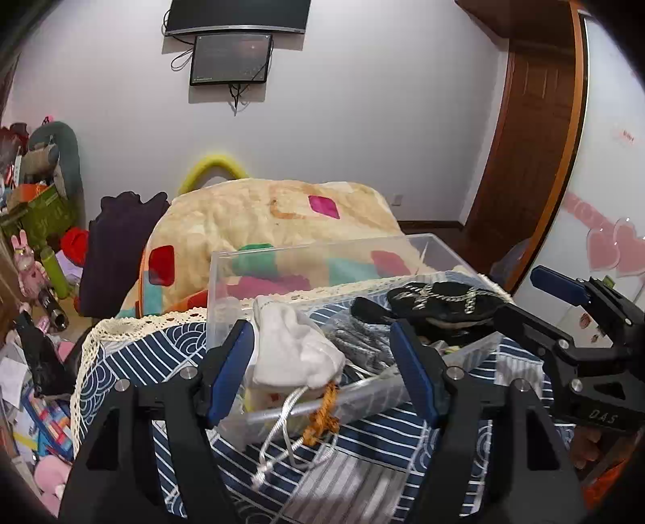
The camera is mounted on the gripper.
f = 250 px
Distance (the surface at (183,395), the surface at (459,393)) ... 88 mm
Distance (the surface at (380,264), the surface at (330,371)) ... 185 mm
Distance (the surface at (267,224), the surface at (435,133)) ... 1607 mm
camera-nearest of the surface at (330,371) and the surface at (254,90) ... the surface at (330,371)
camera depth of the surface at (267,224) ... 559 mm
the surface at (435,133)-the surface at (459,393) closer to camera ... the surface at (459,393)
